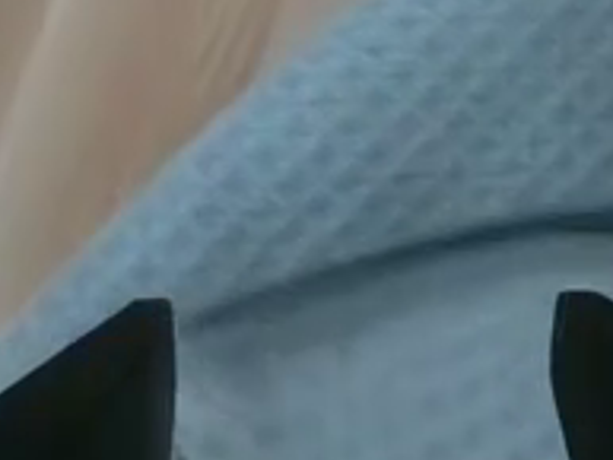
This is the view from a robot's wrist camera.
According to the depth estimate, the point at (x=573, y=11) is 7.8 inches from the camera.
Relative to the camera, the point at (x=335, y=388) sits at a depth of 7.1 inches.
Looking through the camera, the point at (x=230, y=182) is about 7.1 inches away.
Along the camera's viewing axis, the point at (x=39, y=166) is 7.7 inches out.
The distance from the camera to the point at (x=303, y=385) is 7.1 inches.
